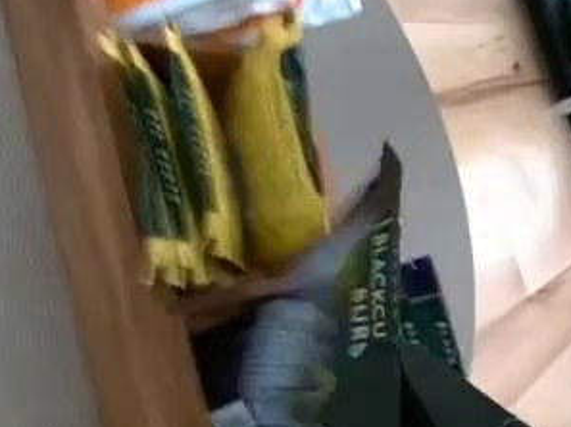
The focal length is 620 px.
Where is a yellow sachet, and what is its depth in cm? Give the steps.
Location: (272, 149)
Opposite edges: (257, 39), (288, 258)
Size in the image = sqrt((288 - 257)^2 + (258 - 39)^2) = 221 px
Actual size ≈ 6.4 cm
Distance from the camera = focal length * actual size / size in the image = 620 * 6.4 / 221 = 18.0 cm
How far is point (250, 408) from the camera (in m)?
0.183
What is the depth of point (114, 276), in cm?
16.9
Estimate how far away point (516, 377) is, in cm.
36.7
